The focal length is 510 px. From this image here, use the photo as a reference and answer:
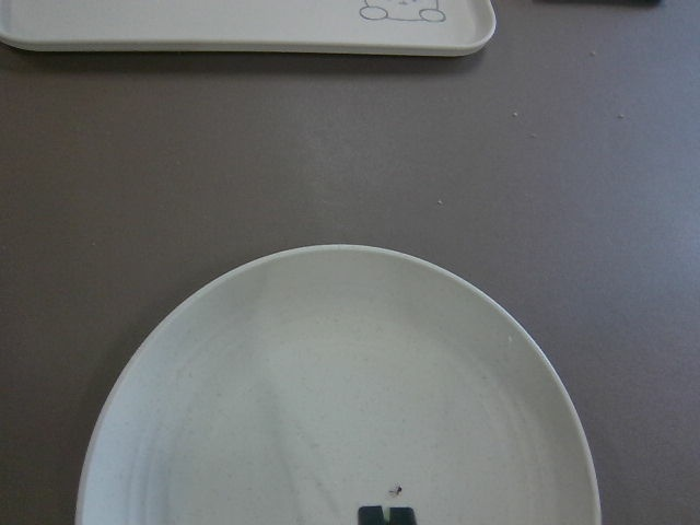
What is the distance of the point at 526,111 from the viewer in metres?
0.326

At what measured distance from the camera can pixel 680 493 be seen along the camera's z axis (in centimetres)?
24.2

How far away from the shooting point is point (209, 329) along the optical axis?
0.708ft

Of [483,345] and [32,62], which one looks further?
[32,62]

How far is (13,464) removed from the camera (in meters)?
0.197

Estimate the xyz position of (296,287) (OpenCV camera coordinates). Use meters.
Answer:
(-0.024, 0.010, 0.231)

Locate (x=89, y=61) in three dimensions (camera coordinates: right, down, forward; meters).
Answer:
(-0.143, -0.112, 0.278)

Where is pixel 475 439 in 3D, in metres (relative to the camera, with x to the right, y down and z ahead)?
(0.056, 0.078, 0.228)

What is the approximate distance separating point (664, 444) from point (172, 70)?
0.326 meters

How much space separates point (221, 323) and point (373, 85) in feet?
0.579

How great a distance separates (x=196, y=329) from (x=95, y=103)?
0.473ft

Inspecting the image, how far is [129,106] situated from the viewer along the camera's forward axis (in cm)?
27.1

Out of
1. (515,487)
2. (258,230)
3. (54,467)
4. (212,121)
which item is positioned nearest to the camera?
(54,467)

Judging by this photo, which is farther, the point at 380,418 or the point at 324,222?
the point at 324,222

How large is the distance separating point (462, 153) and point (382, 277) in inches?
4.35

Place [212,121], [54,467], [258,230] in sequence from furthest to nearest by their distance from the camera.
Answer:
[212,121] > [258,230] > [54,467]

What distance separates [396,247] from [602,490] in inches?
5.93

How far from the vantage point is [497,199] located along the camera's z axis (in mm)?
293

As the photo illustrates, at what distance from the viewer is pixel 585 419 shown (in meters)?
0.249

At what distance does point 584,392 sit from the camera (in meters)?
0.254

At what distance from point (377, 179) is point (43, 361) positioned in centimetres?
18.3

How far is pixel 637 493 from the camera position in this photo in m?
0.238

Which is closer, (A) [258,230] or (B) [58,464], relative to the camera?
(B) [58,464]
